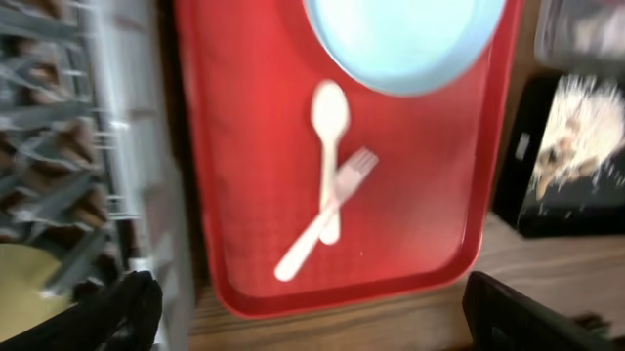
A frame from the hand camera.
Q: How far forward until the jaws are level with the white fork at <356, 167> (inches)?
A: 8.5
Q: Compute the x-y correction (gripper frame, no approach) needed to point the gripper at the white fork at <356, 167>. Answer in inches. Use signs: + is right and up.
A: 1.7, -2.3
